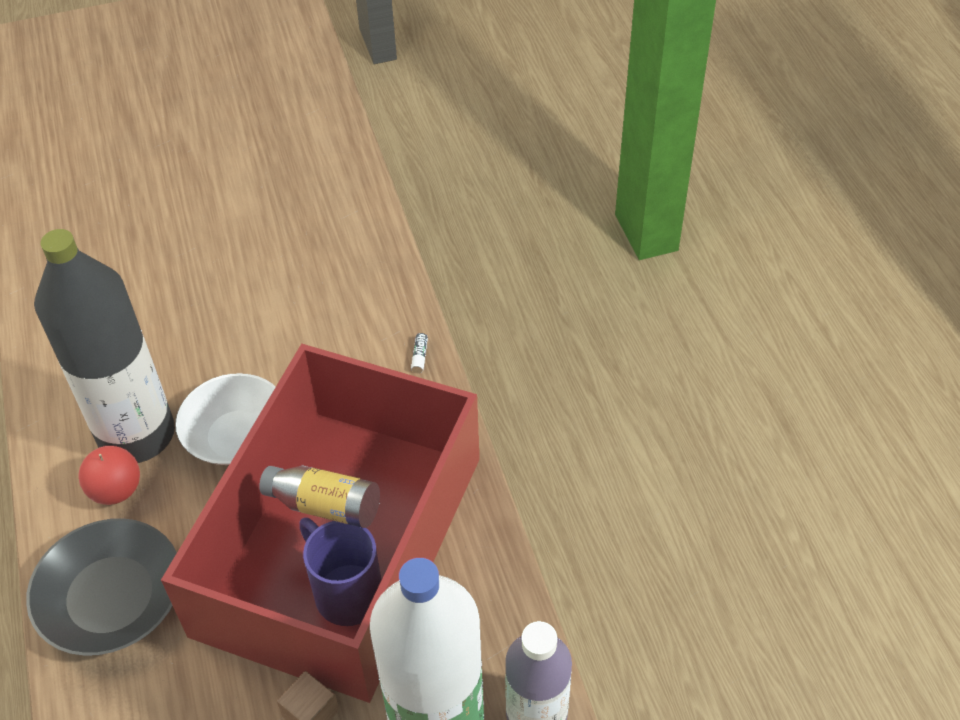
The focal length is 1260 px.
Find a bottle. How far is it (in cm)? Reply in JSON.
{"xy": [323, 494], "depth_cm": 120.7}
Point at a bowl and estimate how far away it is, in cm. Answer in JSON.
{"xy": [221, 415], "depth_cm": 142.2}
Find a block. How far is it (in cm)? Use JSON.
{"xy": [308, 700], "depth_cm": 117.3}
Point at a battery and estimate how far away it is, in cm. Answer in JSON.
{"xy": [419, 353], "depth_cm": 145.9}
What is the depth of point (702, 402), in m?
2.362
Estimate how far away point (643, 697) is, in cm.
200.5
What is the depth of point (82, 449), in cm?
140.3
